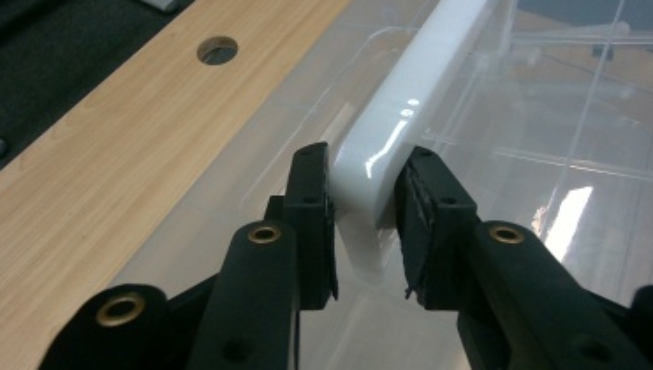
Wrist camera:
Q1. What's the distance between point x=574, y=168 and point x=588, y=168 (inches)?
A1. 0.5

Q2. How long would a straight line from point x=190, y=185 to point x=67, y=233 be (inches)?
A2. 4.6

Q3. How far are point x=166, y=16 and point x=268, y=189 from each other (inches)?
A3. 54.5

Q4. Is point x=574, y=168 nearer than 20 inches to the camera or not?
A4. yep

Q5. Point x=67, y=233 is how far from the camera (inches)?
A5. 13.9

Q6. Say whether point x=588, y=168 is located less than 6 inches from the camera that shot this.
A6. nope

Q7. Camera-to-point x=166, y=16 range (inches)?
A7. 57.4

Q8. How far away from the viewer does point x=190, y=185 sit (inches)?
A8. 14.6

